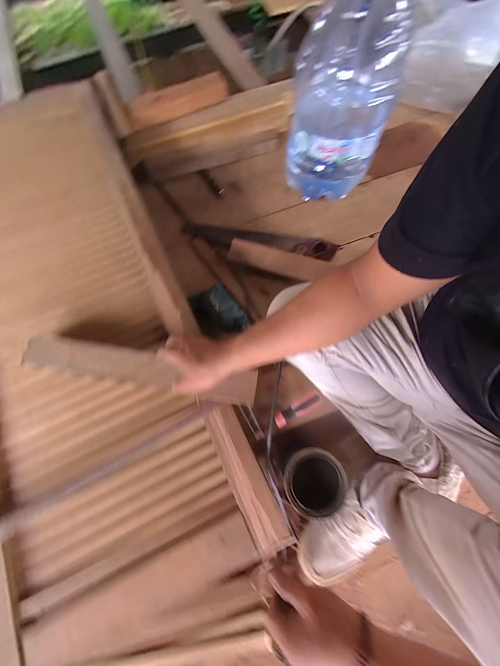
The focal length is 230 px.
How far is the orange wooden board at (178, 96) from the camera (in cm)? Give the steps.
Endpoints: (128, 116), (228, 86)
True size ≈ 33.9 cm
Size in the image = √((228 − 128)² + (116 − 86)²) = 104 px
Depth = focal length × true size ÷ size in the image = 230 × 33.9 ÷ 104 = 75.0 cm
